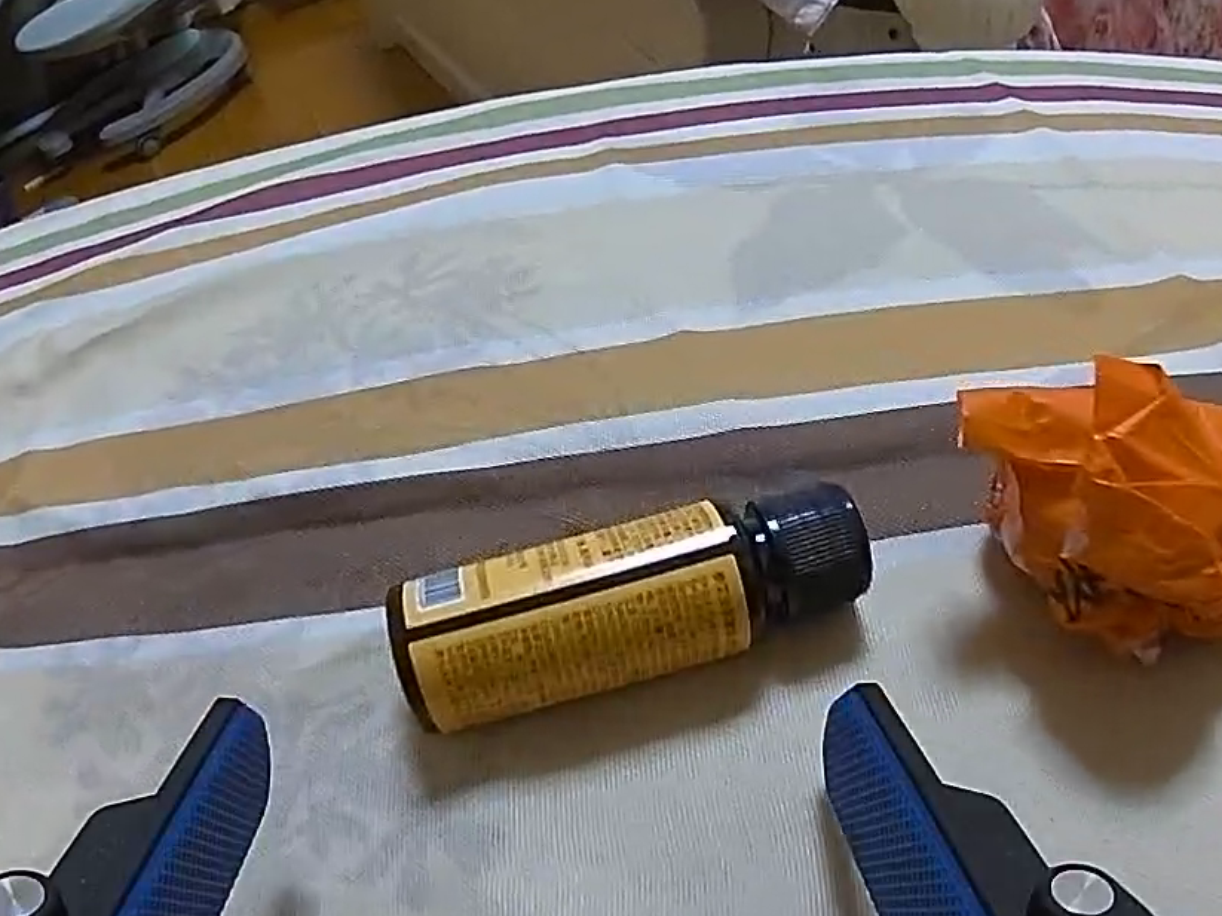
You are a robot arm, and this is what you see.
> Width of the small brown bottle please. [cm]
2.3 centimetres.
> Whats the length of the small brown bottle
A. 12.6 centimetres
B. 7.1 centimetres
C. 22.3 centimetres
D. 4.0 centimetres
B
> how far away is the orange bag from the camera in this shot
A. 9.9 centimetres
B. 3.3 centimetres
C. 5.7 centimetres
A
